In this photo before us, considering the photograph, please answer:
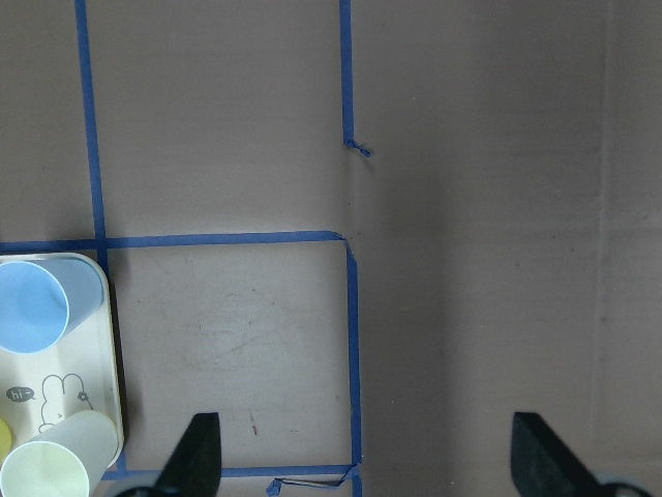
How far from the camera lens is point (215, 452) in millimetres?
140

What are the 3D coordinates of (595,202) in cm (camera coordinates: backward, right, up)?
(-45.5, 24.8, 4.6)

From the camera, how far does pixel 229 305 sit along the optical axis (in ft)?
1.531

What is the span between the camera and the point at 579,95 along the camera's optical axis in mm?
443

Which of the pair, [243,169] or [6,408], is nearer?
[243,169]

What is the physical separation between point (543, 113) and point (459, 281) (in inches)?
6.84

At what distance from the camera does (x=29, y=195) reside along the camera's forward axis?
0.454m

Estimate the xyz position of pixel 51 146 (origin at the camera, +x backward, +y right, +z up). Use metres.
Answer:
(-0.448, -0.264, 0.097)

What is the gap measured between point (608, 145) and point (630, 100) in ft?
0.146

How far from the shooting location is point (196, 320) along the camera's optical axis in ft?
1.537

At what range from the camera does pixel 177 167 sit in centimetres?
45.0

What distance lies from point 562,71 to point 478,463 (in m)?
0.388

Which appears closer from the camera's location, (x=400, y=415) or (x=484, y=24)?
(x=484, y=24)

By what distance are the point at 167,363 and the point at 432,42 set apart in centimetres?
39.6

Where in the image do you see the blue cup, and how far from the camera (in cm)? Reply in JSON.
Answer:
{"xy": [31, 310], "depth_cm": 43.5}

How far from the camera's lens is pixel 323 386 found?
0.477 metres

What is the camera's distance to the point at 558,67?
17.31 inches

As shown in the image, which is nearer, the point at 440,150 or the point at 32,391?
the point at 440,150
